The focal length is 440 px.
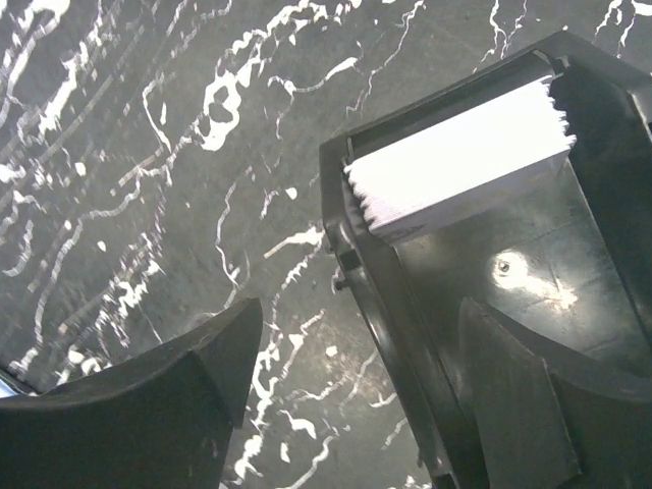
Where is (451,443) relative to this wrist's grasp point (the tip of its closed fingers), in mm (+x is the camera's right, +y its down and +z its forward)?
(35, 54, 11)

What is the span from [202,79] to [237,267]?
109mm

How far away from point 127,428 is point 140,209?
0.227 meters

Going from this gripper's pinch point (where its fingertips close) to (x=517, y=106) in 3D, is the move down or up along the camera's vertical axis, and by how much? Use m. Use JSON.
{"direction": "up", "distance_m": 0.074}

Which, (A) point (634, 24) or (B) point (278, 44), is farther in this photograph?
(B) point (278, 44)

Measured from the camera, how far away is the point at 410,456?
0.784 feet

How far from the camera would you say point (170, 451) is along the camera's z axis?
0.081m

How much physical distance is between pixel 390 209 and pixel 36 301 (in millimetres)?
248

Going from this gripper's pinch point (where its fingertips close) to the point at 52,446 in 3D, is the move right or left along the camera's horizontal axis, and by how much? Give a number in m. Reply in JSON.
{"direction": "left", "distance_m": 0.043}

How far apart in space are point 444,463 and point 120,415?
127 millimetres

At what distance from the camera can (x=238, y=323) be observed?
0.403ft

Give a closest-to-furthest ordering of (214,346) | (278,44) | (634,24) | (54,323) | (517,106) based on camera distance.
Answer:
1. (214,346)
2. (517,106)
3. (634,24)
4. (278,44)
5. (54,323)

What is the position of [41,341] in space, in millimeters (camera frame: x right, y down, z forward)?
(-182, 63, 299)

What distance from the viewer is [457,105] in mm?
179

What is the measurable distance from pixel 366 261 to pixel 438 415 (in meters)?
0.063

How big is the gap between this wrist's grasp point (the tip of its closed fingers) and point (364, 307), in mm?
12

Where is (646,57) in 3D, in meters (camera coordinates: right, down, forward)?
(0.154, -0.090, 0.198)

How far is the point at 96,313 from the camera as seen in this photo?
286mm

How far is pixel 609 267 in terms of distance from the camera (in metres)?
0.205

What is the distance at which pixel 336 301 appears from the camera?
245mm

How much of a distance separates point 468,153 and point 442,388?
102 millimetres

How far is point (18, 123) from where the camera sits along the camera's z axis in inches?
11.54

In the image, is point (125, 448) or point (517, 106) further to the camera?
point (517, 106)

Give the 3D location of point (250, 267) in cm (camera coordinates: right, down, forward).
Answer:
(-4.3, 1.3, 25.7)

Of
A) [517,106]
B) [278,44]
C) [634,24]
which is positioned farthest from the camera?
[278,44]

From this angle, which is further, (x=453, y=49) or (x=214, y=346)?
(x=453, y=49)

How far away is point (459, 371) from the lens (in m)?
0.226
